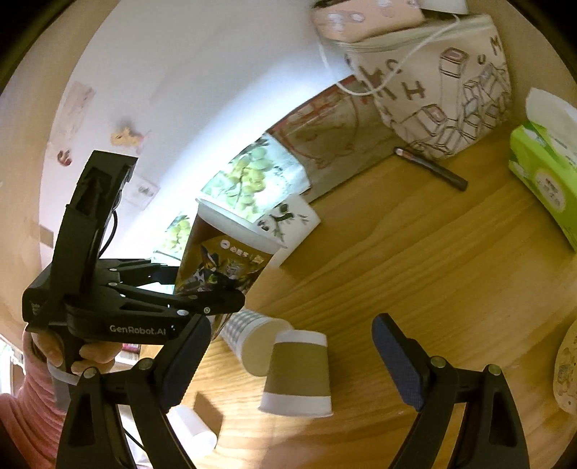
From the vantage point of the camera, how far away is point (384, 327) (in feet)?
0.318

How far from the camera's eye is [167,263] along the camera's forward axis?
498mm

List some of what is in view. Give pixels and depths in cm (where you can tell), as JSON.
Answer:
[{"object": "green tissue box", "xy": [545, 180]}, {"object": "checked cup", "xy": [249, 336], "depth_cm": 20.9}, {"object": "panda cup", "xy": [289, 224], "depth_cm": 26.5}, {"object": "pen", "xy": [429, 168], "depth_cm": 21.6}, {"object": "upside-down brown cup", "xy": [298, 375], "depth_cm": 17.3}, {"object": "printed bag", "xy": [433, 87]}]

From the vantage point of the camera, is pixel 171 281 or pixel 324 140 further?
pixel 324 140

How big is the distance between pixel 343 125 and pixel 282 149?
0.106m

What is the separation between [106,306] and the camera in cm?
9.5

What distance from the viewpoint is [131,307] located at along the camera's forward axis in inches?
4.22

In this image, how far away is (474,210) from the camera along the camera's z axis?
174 mm

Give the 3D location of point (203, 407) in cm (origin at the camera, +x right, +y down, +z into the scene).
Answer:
(-15.4, 26.8, 29.9)

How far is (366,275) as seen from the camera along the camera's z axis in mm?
231

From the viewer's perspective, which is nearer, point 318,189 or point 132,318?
point 132,318

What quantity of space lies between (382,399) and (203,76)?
1.402 feet

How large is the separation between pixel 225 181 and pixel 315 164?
0.156 m

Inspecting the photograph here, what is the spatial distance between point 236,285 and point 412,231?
18.6 cm

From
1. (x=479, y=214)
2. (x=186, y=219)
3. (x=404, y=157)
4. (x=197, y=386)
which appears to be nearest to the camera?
(x=479, y=214)

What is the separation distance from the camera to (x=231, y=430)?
0.814 feet

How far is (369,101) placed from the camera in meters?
0.273

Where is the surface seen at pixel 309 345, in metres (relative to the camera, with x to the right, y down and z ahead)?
(0.016, 0.082, 0.190)
